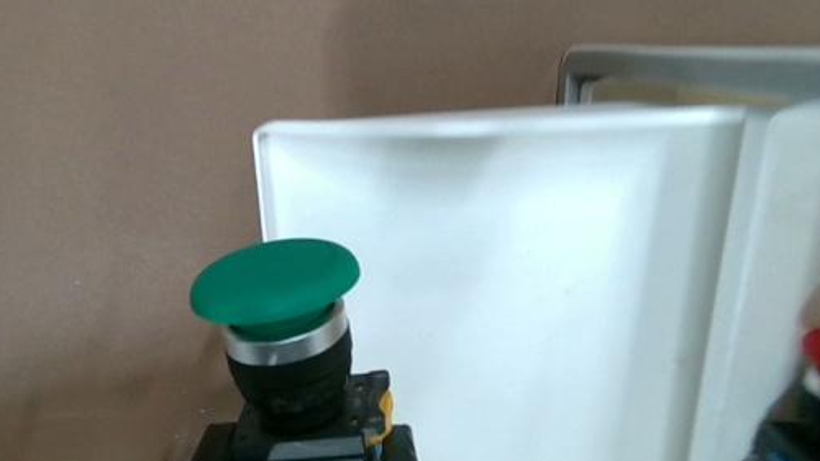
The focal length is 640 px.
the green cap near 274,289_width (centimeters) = 3.8
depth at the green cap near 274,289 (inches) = 5.6
